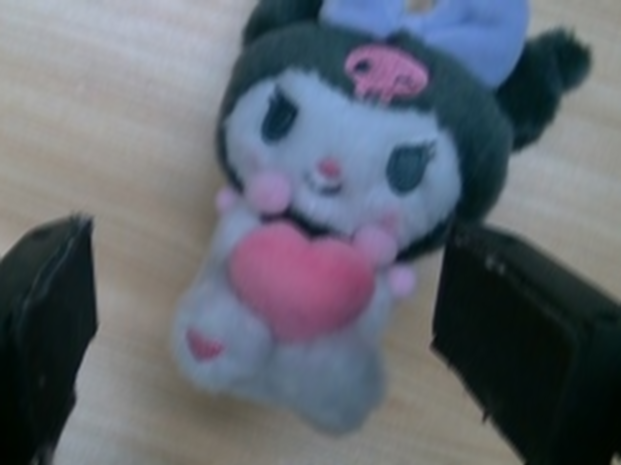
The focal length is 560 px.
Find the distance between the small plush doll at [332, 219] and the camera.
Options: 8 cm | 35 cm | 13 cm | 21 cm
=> 13 cm
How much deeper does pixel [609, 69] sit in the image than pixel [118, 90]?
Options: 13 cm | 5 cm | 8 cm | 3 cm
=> 3 cm
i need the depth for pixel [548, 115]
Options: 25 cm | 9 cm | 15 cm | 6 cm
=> 15 cm
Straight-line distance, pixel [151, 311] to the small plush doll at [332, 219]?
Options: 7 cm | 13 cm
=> 7 cm
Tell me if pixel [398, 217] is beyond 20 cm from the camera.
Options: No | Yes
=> No
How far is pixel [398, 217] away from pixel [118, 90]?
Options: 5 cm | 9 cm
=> 9 cm
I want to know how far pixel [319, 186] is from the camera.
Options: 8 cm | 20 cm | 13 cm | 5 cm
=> 13 cm
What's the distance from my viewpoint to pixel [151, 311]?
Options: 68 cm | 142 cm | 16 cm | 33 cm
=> 16 cm
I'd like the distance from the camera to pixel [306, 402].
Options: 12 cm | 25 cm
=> 12 cm
